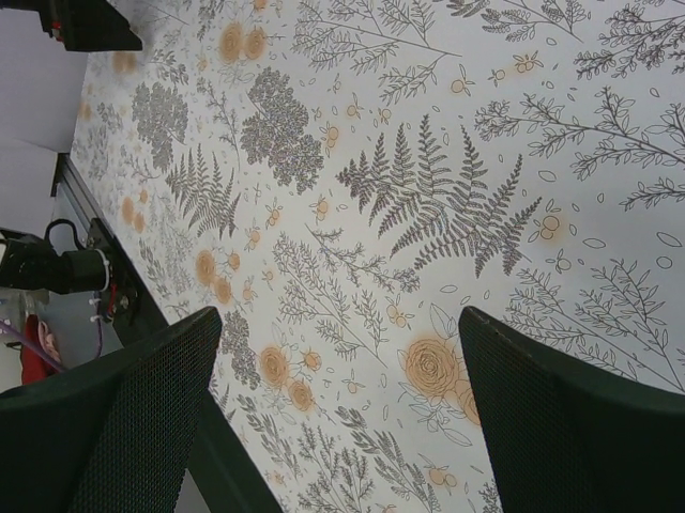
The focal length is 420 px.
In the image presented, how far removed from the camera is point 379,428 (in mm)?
324

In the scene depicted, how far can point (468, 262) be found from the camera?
27.0 centimetres

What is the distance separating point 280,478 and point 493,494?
0.22 meters

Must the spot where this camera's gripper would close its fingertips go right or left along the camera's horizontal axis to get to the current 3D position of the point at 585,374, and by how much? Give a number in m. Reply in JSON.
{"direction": "right", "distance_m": 0.052}

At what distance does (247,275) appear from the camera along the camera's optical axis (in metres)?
0.42

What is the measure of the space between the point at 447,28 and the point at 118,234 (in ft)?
1.80

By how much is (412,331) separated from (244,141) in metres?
0.25

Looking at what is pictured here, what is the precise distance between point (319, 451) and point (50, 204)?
0.76m

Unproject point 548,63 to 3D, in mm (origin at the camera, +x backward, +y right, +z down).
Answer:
(-234, 115, -111)

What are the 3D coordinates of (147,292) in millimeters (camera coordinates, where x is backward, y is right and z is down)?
(-573, -268, 43)

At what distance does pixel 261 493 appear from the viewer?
428mm

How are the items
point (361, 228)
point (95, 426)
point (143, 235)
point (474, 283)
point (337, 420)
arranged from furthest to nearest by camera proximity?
point (143, 235)
point (337, 420)
point (361, 228)
point (474, 283)
point (95, 426)

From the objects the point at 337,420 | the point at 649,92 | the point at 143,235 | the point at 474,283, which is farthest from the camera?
the point at 143,235

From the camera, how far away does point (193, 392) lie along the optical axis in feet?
0.40

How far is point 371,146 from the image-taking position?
31.5 centimetres

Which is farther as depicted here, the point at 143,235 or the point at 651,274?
the point at 143,235

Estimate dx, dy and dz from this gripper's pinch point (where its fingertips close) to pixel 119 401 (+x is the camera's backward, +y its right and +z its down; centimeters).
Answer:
(6.7, -4.3, 0.9)

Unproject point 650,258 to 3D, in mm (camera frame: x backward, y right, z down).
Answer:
(-208, 153, -2)

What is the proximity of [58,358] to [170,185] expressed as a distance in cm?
57.6

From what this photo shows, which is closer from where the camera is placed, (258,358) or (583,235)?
(583,235)

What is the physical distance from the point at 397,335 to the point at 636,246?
15.9 centimetres

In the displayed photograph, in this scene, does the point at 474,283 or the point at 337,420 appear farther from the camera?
the point at 337,420

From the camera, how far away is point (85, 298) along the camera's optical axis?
735mm

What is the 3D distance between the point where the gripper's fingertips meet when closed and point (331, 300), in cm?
20.2

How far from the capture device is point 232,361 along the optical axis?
17.63 inches

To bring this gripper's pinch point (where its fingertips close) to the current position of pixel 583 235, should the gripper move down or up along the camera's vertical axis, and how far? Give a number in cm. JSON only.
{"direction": "up", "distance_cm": 3.3}

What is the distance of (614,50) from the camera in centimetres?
21.3
